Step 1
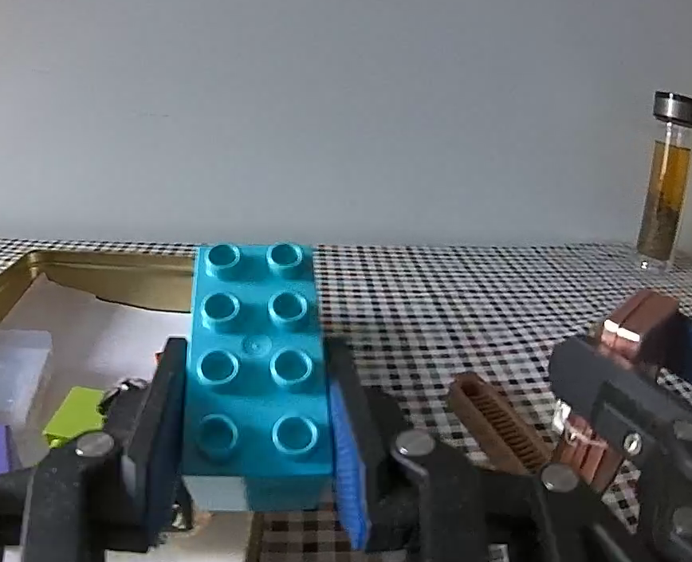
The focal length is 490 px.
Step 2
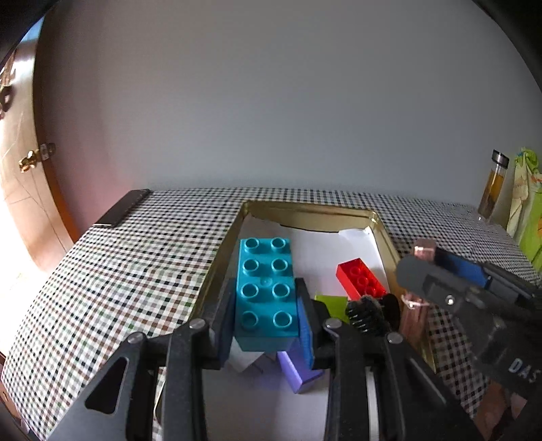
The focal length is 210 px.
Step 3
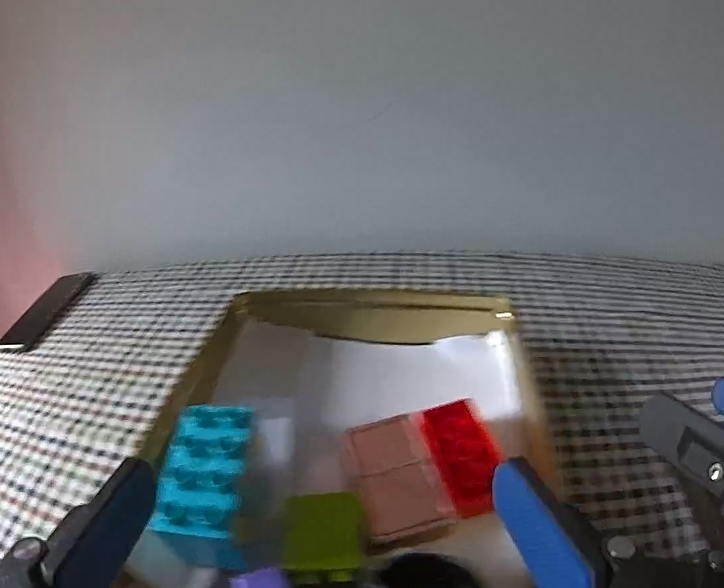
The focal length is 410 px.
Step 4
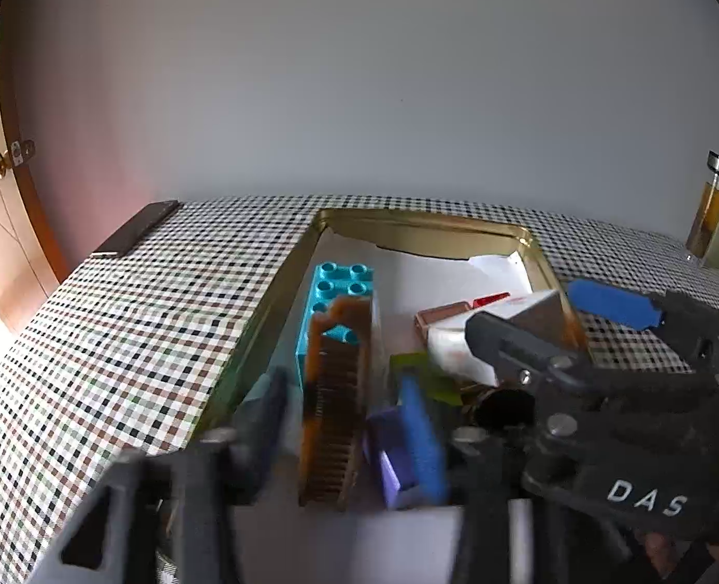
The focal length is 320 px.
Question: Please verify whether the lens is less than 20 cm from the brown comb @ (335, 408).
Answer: yes

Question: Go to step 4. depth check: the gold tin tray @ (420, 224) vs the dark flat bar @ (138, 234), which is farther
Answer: the dark flat bar

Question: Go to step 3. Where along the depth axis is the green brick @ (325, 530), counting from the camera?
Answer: 14.4 cm

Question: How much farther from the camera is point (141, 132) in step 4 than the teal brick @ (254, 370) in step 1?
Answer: 28.5 cm

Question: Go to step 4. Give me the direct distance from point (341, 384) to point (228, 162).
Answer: 43.0 cm

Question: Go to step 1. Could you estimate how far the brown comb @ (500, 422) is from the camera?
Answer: 25.4 cm

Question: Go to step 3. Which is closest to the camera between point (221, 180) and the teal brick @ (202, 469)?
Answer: the teal brick @ (202, 469)

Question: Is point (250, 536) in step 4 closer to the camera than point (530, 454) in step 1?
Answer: yes

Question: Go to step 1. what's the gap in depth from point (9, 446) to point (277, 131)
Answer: 32.3 cm

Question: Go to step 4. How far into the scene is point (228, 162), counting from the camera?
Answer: 42.2 cm

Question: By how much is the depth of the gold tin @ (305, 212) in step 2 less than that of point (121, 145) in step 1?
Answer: 16.5 cm

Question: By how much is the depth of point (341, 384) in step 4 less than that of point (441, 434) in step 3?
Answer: 8.3 cm

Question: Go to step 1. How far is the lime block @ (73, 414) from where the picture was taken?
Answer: 18.5 cm

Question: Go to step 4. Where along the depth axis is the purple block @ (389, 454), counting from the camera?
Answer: 10.7 cm

